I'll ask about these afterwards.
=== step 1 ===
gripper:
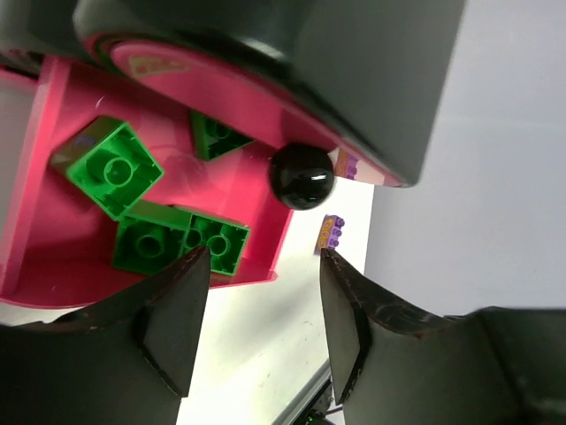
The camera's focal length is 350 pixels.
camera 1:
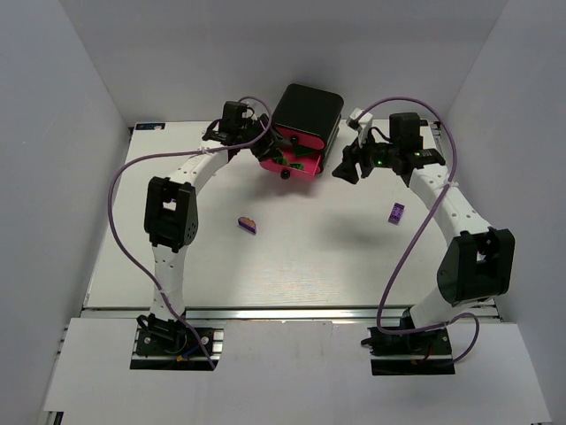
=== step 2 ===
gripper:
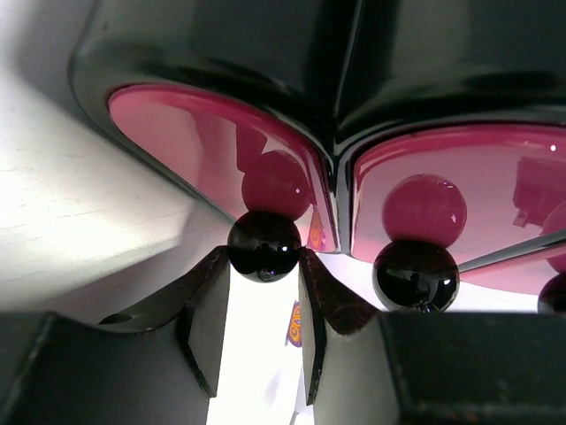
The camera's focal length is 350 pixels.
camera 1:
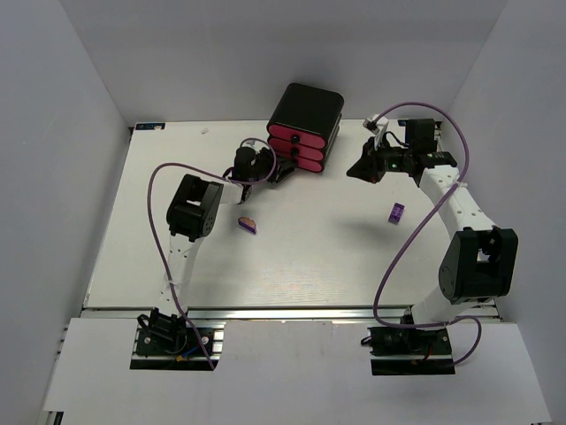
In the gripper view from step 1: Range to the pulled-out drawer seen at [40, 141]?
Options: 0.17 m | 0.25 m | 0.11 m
0.11 m

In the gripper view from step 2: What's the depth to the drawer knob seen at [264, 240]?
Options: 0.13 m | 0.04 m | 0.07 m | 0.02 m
0.13 m

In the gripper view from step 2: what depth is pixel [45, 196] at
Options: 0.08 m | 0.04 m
0.08 m

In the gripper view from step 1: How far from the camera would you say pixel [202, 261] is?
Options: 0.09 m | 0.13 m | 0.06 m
0.13 m

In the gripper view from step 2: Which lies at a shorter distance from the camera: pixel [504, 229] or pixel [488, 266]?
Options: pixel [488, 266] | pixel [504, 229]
pixel [504, 229]

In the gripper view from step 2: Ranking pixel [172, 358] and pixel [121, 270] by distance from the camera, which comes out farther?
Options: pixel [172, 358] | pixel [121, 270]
pixel [121, 270]

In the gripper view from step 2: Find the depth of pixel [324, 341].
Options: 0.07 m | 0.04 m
0.07 m

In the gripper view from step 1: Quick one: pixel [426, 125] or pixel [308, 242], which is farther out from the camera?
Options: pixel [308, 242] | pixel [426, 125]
pixel [308, 242]

